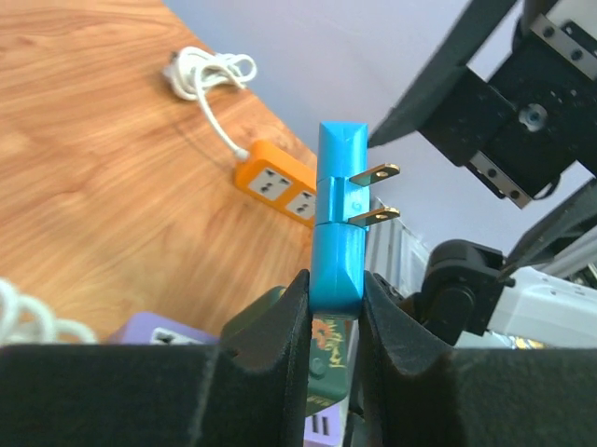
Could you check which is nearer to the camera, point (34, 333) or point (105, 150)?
That's point (34, 333).
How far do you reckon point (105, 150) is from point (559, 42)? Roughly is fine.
About 32 cm, straight-line.
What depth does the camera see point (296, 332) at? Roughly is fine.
Depth: 9 cm.
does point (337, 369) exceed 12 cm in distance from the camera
yes
